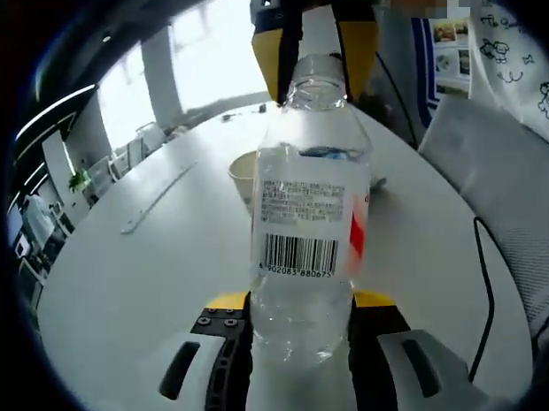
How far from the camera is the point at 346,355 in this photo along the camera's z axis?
92 millimetres

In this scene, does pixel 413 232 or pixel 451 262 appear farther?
pixel 413 232

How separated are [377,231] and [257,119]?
843 mm

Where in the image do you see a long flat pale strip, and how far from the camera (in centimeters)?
[158,198], 36.6 centimeters

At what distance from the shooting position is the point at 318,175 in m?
0.069

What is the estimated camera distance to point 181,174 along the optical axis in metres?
0.448

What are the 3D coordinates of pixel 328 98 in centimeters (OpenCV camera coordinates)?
(2.4, -5.1, 7.5)

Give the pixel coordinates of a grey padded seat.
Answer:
(506,189)

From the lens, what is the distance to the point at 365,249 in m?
0.164

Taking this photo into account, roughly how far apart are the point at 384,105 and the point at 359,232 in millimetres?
2001

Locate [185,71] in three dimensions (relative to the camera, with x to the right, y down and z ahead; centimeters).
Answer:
(-133.6, -192.3, 194.4)

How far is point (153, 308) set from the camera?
0.150 meters

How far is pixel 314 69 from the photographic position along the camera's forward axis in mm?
75

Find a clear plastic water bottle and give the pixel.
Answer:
[303, 233]

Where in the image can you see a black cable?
(488, 286)

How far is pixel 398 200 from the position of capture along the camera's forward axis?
0.209m

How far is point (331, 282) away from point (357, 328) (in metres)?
0.026

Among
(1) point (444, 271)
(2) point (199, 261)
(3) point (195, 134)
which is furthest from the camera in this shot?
(3) point (195, 134)

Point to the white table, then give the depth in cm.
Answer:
[143,277], 18.9 cm

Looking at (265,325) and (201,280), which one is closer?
(265,325)

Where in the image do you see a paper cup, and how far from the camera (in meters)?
(245, 166), 0.196 meters

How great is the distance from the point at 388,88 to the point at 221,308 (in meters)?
2.083

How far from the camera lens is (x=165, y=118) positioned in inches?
93.41
